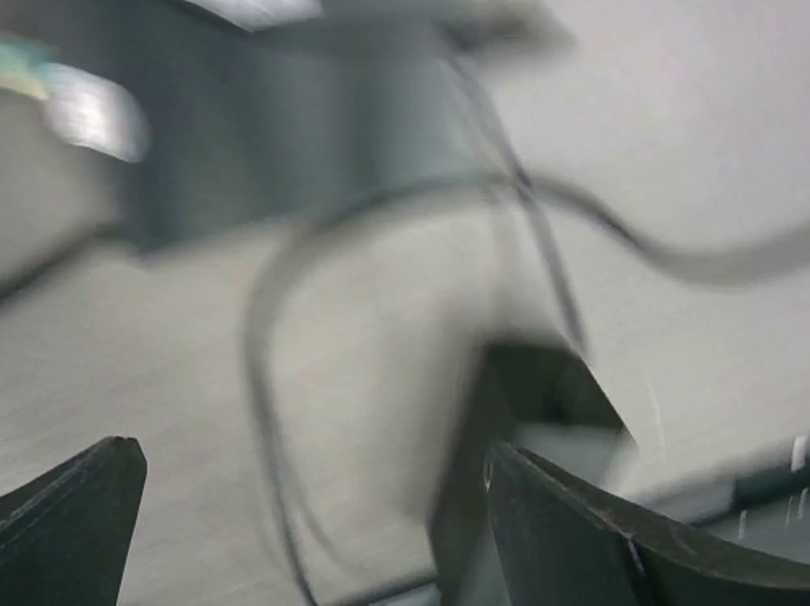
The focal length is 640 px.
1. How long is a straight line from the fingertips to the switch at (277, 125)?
I estimate 82 millimeters.
